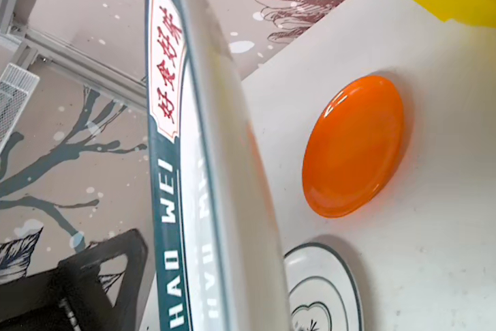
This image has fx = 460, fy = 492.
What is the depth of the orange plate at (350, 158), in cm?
45.7
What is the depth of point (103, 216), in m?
0.88
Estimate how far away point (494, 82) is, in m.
0.39
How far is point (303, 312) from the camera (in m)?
0.45
